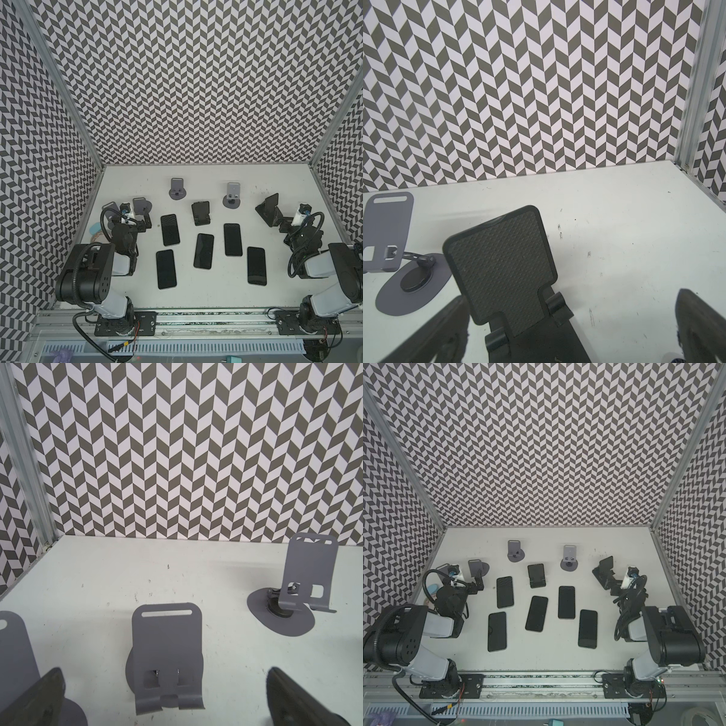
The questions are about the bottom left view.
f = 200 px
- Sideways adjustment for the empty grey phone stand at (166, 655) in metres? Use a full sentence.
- The off-center distance of the empty grey phone stand at (166, 655) from the gripper centerline is 0.007m to the right.
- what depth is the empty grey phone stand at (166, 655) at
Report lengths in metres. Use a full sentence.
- The empty grey phone stand at (166, 655) appears at a camera distance of 0.176m.
